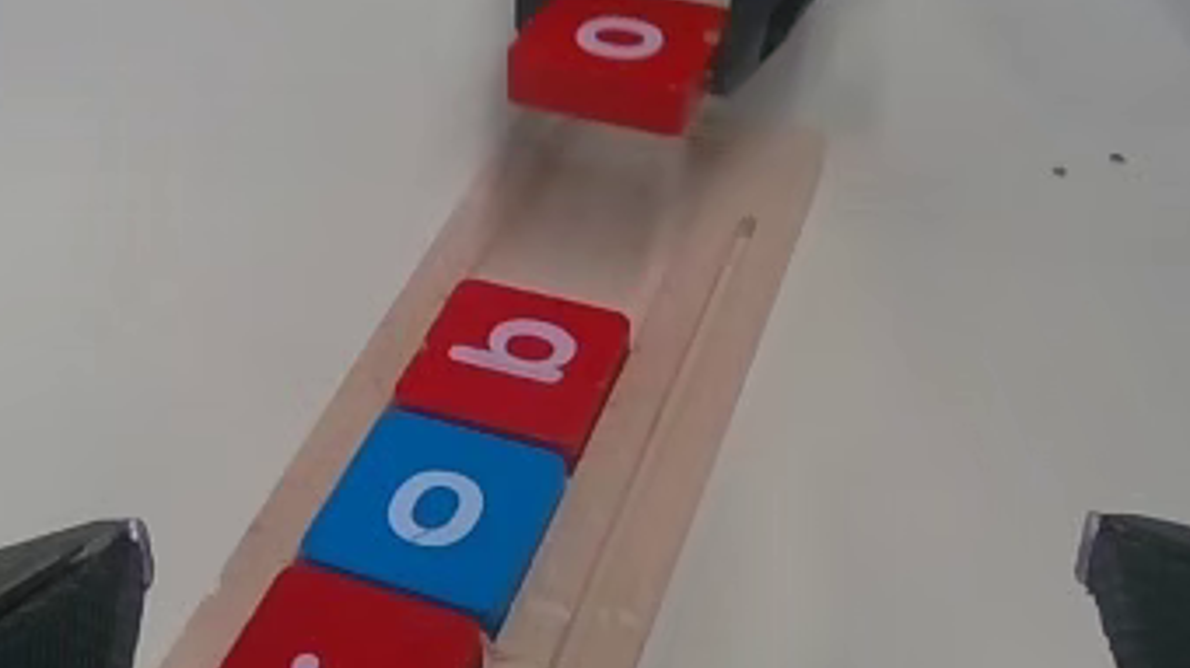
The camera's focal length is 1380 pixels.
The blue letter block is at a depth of 8 inches.
